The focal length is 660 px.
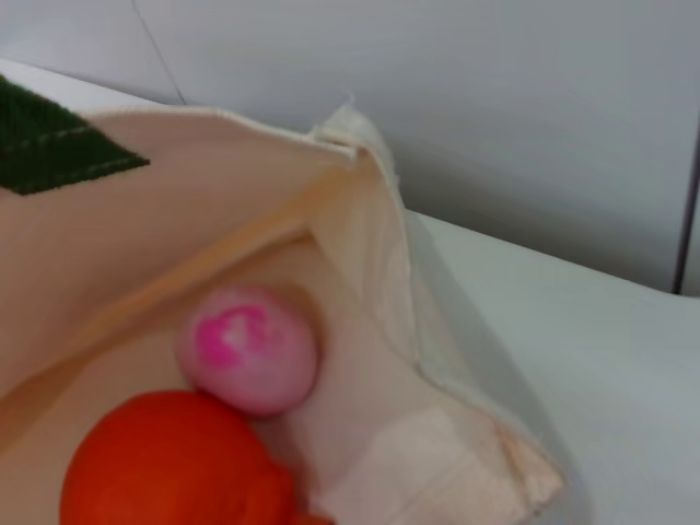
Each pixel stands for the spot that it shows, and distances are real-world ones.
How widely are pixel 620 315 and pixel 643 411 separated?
1.94 inches

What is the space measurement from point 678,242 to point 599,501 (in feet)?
0.47

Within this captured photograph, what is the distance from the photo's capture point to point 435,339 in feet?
1.05

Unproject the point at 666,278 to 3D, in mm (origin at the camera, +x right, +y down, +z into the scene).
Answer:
(163, 8, 353)

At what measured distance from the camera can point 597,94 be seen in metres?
0.29

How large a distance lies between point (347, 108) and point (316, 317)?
0.454ft

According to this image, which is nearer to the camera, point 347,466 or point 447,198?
point 347,466

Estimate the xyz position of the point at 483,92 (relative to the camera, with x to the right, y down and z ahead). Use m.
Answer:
(0.063, -0.086, 0.332)

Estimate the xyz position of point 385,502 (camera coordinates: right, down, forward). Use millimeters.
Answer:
(12, 99, 275)

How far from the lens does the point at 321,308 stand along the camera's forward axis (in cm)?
34.5

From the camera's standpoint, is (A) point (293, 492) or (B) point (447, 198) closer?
(A) point (293, 492)

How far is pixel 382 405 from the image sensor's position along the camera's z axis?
304 millimetres

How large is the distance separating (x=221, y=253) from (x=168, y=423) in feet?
0.36

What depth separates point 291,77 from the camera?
0.42 m

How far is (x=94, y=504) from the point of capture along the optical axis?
0.26 metres

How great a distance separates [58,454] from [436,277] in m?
0.21

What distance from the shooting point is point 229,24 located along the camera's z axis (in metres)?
0.42

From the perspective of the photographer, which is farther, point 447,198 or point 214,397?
point 447,198

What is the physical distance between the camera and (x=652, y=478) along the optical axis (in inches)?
10.09

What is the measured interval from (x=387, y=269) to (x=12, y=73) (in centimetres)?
49.2

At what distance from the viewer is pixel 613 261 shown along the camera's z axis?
36.6 centimetres
